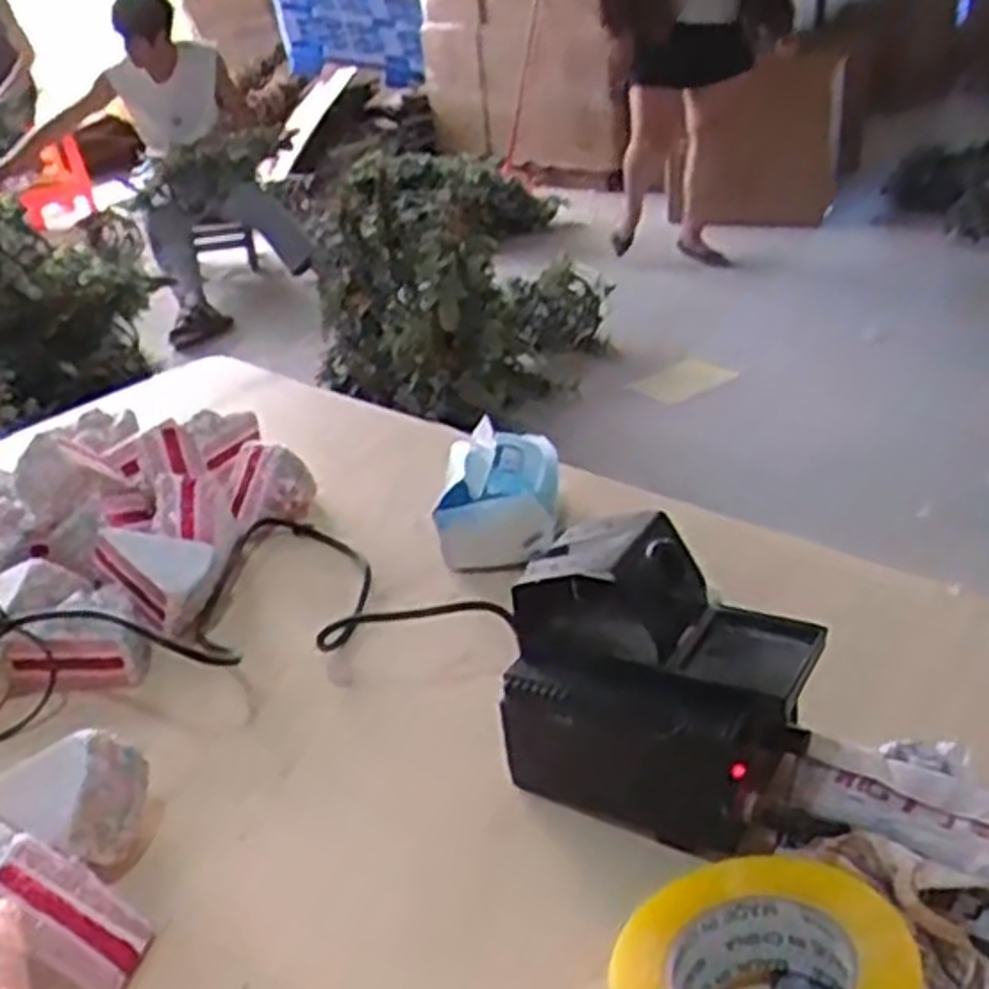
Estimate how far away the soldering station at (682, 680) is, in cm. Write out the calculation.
Edge pixels: (514, 626), (801, 735)
Real size ≈ 17.8 cm
Apparent size = √((801 − 514)² + (735 − 626)²) = 307 px
Focal length ≈ 1040 px
Depth = focal length × real size / apparent size = 1040 × 17.8 / 307 = 60.3 cm
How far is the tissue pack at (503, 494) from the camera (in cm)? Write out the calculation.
Edge pixels: (485, 415), (485, 571)
Real size ≈ 13.1 cm
Apparent size = 571 − 415 = 156 px
Depth = focal length × real size / apparent size = 1040 × 13.1 / 156 = 87.3 cm
